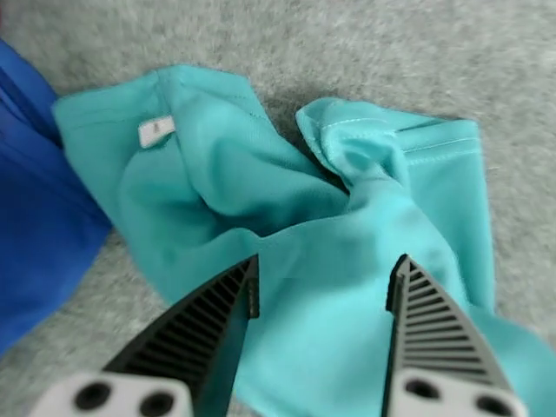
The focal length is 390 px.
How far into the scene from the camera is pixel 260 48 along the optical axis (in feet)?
0.634

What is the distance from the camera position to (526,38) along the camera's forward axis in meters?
0.200

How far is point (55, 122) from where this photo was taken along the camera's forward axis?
174 millimetres

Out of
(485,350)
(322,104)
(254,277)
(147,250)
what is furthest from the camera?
(322,104)

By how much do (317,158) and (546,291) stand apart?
0.399 feet

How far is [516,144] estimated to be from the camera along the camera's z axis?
0.628 ft

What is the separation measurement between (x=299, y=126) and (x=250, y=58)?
0.046 m

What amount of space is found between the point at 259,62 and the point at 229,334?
13.9 cm

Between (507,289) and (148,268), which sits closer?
(148,268)

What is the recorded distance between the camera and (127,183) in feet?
0.523

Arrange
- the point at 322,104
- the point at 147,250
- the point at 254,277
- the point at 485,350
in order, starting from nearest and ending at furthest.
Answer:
the point at 485,350, the point at 254,277, the point at 147,250, the point at 322,104

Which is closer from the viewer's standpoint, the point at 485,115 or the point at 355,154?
the point at 355,154

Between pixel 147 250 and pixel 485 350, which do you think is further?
pixel 147 250

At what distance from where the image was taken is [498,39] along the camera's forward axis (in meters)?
0.200

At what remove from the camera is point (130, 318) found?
171 millimetres

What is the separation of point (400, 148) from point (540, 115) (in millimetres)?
80

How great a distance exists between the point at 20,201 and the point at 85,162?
31mm

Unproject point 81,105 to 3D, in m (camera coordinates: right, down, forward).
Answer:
(-0.086, -0.046, 0.173)

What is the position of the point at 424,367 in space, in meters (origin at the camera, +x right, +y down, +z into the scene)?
(0.029, 0.032, 0.079)

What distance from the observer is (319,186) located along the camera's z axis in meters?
0.166

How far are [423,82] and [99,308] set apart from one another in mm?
184

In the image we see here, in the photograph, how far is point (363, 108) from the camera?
171mm

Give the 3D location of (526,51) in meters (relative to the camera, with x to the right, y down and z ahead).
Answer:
(0.126, -0.080, 0.199)
